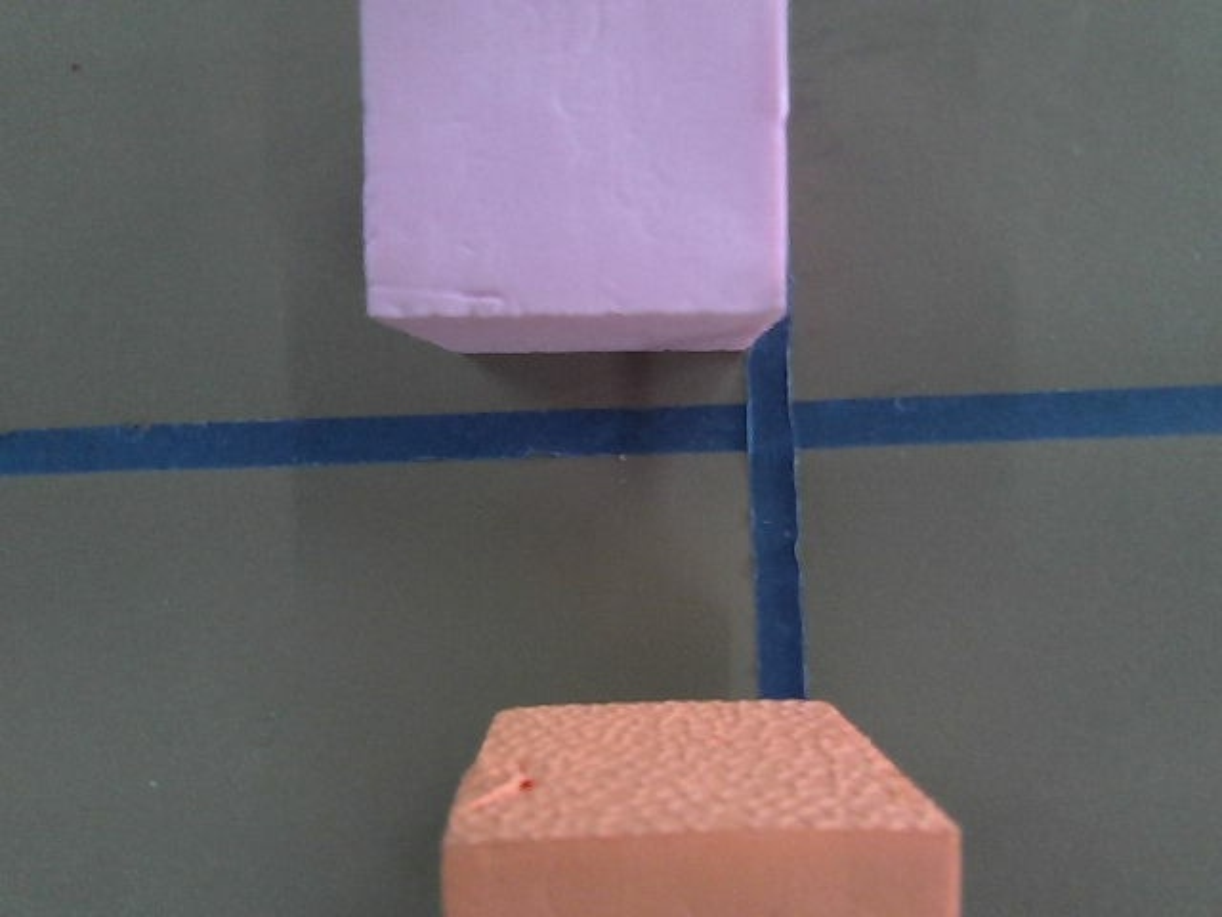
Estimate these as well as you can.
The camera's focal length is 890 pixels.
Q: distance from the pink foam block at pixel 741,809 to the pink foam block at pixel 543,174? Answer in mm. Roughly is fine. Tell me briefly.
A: Estimated: 85 mm.
